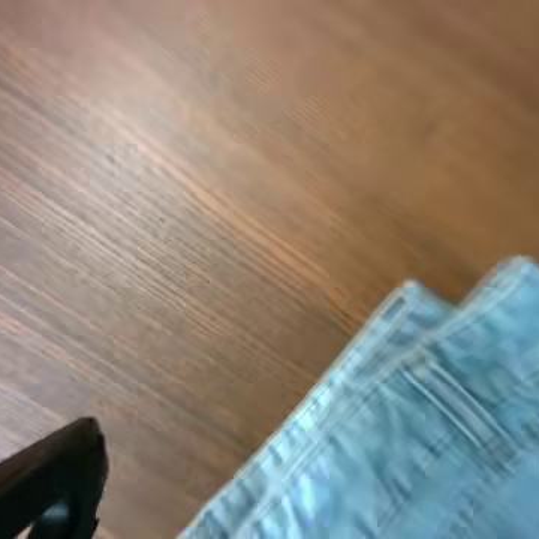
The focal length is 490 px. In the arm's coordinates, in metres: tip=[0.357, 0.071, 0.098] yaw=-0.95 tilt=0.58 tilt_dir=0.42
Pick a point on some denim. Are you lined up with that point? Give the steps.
Denim: pixel (400, 457)
Spot straight below the gripper: (292, 379)
Error right in the picture ≈ 0.047 m
Error up in the picture ≈ -0.034 m
Picture right, in the arm's axes = (cos(yaw), sin(yaw)) = (cos(-0.95), sin(-0.95)) = (0.582, -0.813)
Picture up, in the arm's axes = (-sin(yaw), cos(yaw)) = (0.813, 0.582)
Move = error right × picture right + error up × picture up = 0.047 × (0.582, -0.813) + (-0.034) × (0.813, 0.582) = (0.000, -0.058) m
Goal = tip + move = (0.357, 0.071) + (0.000, -0.058) = (0.357, 0.013) m
Distance to move = √(0.000² + (-0.058)²) = 0.058 m
Lined up (within 0.02 m)? 0.058 ≥ 0.02, so no
